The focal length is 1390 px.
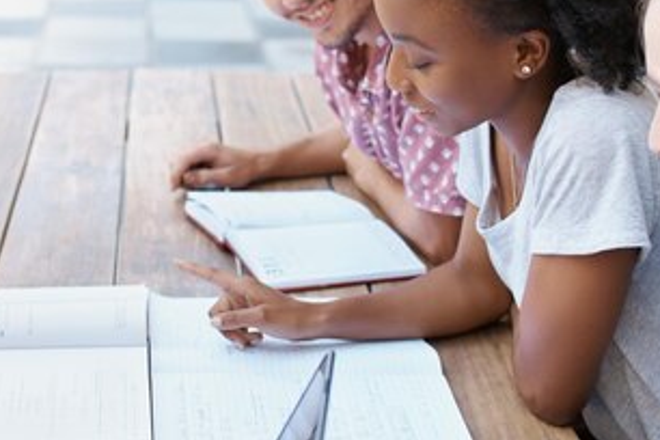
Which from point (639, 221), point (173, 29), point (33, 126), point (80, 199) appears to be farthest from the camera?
point (173, 29)

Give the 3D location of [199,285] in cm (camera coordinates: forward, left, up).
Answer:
(162, 15, -8)

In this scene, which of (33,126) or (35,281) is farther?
(33,126)

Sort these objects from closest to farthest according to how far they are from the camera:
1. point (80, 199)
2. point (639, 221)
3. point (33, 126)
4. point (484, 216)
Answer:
point (639, 221) → point (484, 216) → point (80, 199) → point (33, 126)

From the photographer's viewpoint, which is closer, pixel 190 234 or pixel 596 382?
pixel 596 382

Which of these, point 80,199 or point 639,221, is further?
point 80,199

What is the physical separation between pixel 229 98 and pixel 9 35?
2996mm

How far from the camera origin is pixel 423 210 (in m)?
1.78

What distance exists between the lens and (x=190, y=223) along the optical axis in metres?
1.86

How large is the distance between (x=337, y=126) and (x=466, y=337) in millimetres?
760

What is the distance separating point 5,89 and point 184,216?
0.80 meters

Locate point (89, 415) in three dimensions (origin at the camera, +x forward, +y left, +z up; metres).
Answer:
(1.22, 0.21, -0.17)

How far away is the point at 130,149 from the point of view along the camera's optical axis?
7.21ft

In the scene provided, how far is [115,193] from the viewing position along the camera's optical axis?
1980 mm

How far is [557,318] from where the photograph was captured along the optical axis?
1319mm

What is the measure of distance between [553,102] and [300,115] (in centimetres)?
105

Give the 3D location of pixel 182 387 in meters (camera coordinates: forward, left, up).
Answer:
(1.31, 0.14, -0.16)

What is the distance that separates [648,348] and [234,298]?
0.42 m

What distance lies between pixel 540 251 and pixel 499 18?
0.23 meters

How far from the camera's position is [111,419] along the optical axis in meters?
1.21

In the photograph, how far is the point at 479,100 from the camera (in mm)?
1396

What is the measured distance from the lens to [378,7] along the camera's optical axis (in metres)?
1.43

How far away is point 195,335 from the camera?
144 centimetres
